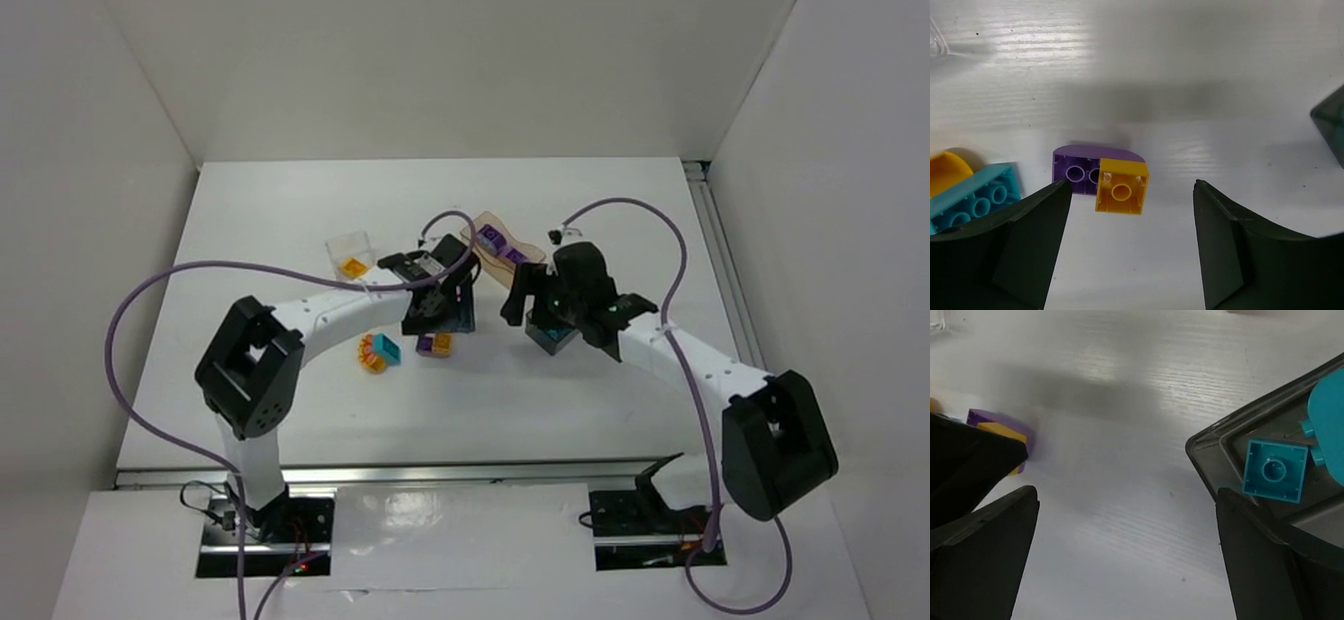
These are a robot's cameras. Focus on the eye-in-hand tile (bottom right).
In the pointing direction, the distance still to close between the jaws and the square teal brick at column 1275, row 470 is 4.0 cm.
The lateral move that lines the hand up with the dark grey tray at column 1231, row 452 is 6.5 cm right.
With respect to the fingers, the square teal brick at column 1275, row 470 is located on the right.
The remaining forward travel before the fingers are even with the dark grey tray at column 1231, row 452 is 6.4 cm.
